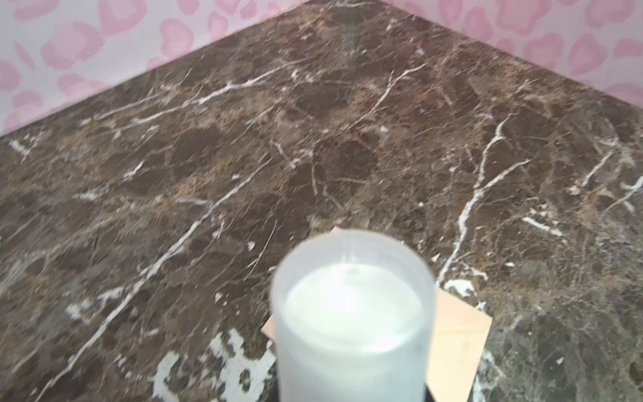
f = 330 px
depth of the point at 236,96
A rough figure will do. Reply in plain English. Answer: The image puts the point at 236,96 at a depth of 477 mm.
depth from camera for the point at 349,148
A rough figure will do. Reply in plain English. Answer: The distance from the camera to the point at 349,148 is 408 mm.
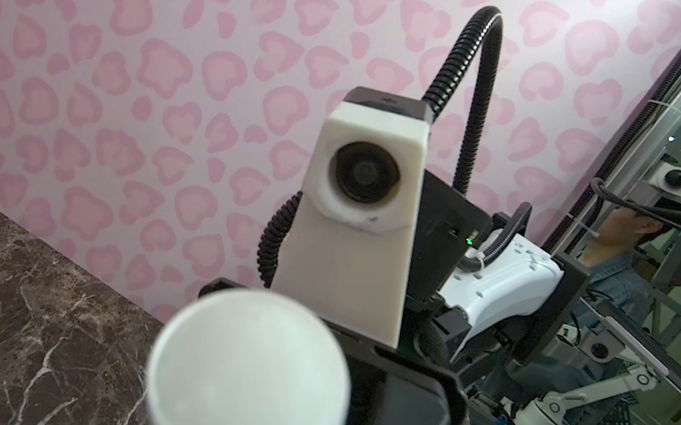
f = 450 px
depth of the point at 125,26
A rough figure will do. Reply in plain English. Answer: The image puts the point at 125,26 at a depth of 613 mm.
depth from camera for the point at 217,299
A rough figure will do. Reply in plain English. Answer: The distance from the camera to the point at 217,299 is 59 mm.
